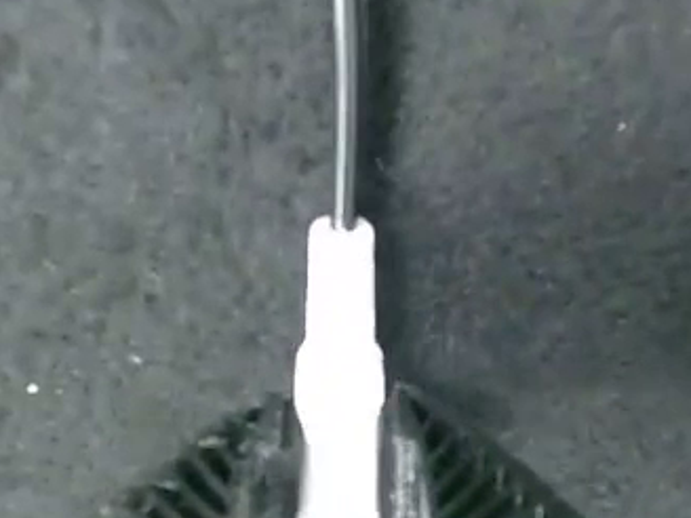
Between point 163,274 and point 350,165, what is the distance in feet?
0.10

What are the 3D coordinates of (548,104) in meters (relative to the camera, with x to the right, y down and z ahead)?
(0.023, -0.017, 0.108)

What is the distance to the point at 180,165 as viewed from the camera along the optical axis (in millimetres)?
115

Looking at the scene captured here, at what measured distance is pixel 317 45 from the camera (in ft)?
0.35

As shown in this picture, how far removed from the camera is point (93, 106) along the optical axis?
0.11 meters

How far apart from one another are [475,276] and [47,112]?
5.4 centimetres

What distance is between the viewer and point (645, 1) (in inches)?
4.01

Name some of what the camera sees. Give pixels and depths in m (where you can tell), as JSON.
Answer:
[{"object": "slim white plug", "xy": [340, 333], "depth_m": 0.117}, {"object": "thin dark cord", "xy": [340, 15]}]

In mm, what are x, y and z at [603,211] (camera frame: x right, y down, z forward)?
(31, -6, 113)

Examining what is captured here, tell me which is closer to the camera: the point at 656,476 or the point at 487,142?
the point at 487,142

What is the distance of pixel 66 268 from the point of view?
0.405ft

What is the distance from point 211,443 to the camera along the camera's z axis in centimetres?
11.7

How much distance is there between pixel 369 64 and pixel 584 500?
0.07 meters

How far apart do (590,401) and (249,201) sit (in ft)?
0.17

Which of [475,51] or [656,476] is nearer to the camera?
[475,51]

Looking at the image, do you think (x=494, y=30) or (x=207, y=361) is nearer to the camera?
(x=494, y=30)

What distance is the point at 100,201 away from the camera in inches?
4.67

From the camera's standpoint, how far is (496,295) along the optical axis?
4.72 inches
